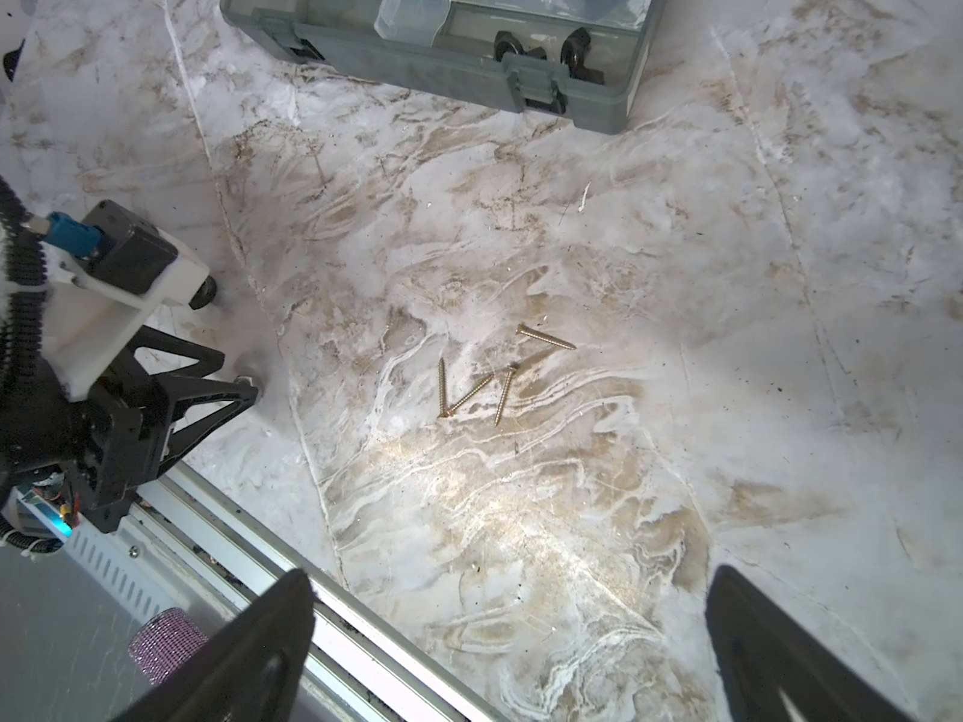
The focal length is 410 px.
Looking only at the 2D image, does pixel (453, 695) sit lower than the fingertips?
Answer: Yes.
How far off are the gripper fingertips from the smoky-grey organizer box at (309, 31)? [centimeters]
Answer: 33.3 centimeters.
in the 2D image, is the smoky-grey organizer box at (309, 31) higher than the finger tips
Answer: Yes.
